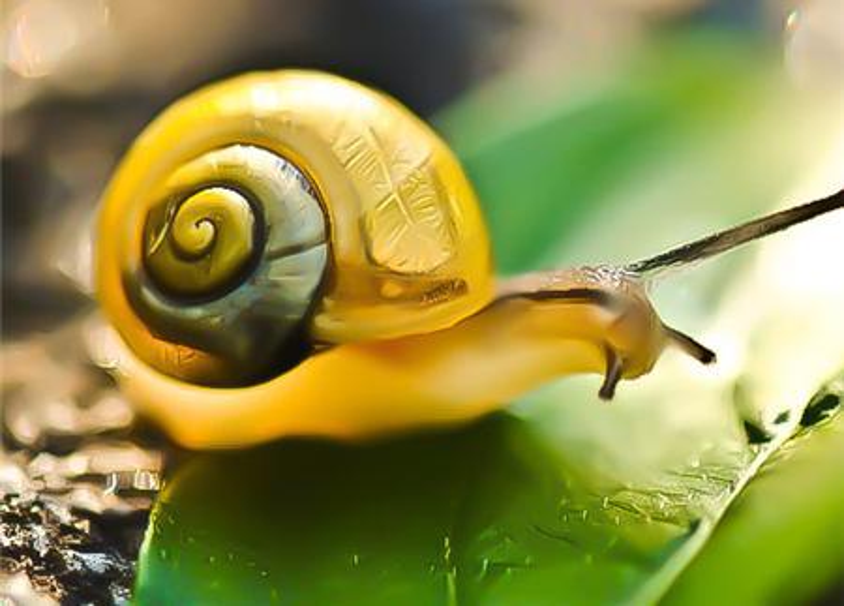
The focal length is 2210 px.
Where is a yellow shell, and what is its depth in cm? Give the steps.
Position in the image: (355, 192)
Edge pixels: (104, 203), (482, 222)
Size in pixels = sqrt((482 - 104)^2 + (222 - 203)^2) = 378 px
Physical size ≈ 1.9 cm
Depth = focal length * physical size / size in pixels = 2210 * 1.9 / 378 = 11.1 cm
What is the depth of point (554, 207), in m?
0.135
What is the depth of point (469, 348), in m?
0.112
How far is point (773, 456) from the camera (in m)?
0.104
